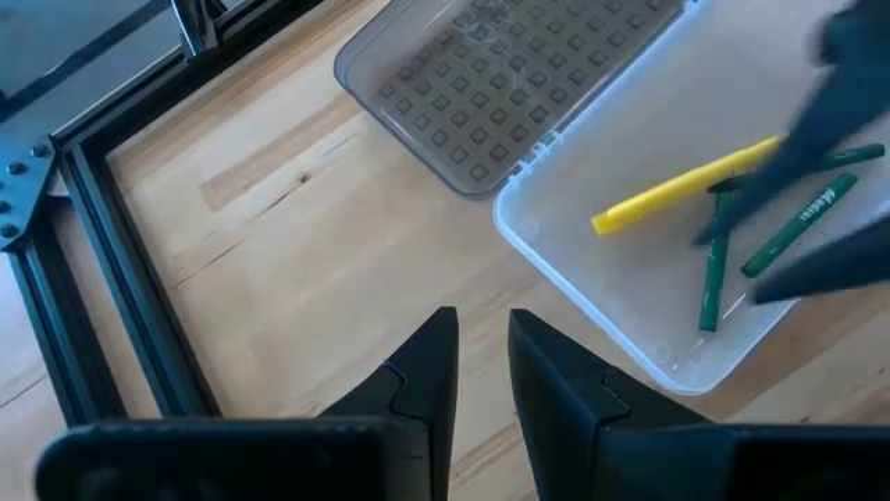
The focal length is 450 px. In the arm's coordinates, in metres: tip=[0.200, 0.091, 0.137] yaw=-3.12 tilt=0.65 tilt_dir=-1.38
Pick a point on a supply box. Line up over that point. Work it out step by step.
Supply box: at (654, 209)
Going straight down, the gripper lands at: (502, 364)
Error right in the image ≈ 0.085 m
Error up in the image ≈ 0.079 m
Image right, in the arm's axes = (cos(yaw), sin(yaw)) = (cos(-3.12), sin(-3.12)) = (-1.000, -0.022)
Image up, in the arm's axes = (-sin(yaw), cos(yaw)) = (0.022, -1.000)
Move = error right × image right + error up × image up = 0.085 × (-1.000, -0.022) + 0.079 × (0.022, -1.000) = (-0.083, -0.081) m
New position = tip + move = (0.200, 0.091) + (-0.083, -0.081) = (0.117, 0.010) m
Length of the move = √((-0.083)² + (-0.081)²) = 0.116 m
Lined up to begin with (within 0.02 m)? 0.116 ≥ 0.02, so no
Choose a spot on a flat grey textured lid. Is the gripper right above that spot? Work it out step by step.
Flat grey textured lid: at (515, 70)
Going straight down, the gripper lands at: (502, 364)
Error right in the image ≈ 0.015 m
Error up in the image ≈ 0.178 m
Image right, in the arm's axes = (cos(yaw), sin(yaw)) = (cos(-3.12), sin(-3.12)) = (-1.000, -0.022)
Image up, in the arm's axes = (-sin(yaw), cos(yaw)) = (0.022, -1.000)
Move = error right × image right + error up × image up = 0.015 × (-1.000, -0.022) + 0.178 × (0.022, -1.000) = (-0.011, -0.178) m
New position = tip + move = (0.200, 0.091) + (-0.011, -0.178) = (0.189, -0.087) m
Length of the move = √((-0.011)² + (-0.178)²) = 0.178 m
Lined up (within 0.02 m)? 0.178 ≥ 0.02, so no
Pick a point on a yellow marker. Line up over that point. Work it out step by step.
Yellow marker: at (680, 188)
Going straight down, the gripper lands at: (502, 364)
Error right in the image ≈ 0.098 m
Error up in the image ≈ 0.089 m
Image right, in the arm's axes = (cos(yaw), sin(yaw)) = (cos(-3.12), sin(-3.12)) = (-1.000, -0.022)
Image up, in the arm's axes = (-sin(yaw), cos(yaw)) = (0.022, -1.000)
Move = error right × image right + error up × image up = 0.098 × (-1.000, -0.022) + 0.089 × (0.022, -1.000) = (-0.096, -0.091) m
New position = tip + move = (0.200, 0.091) + (-0.096, -0.091) = (0.104, 0.000) m
Length of the move = √((-0.096)² + (-0.091)²) = 0.132 m
Lined up to begin with (within 0.02 m)? 0.132 ≥ 0.02, so no
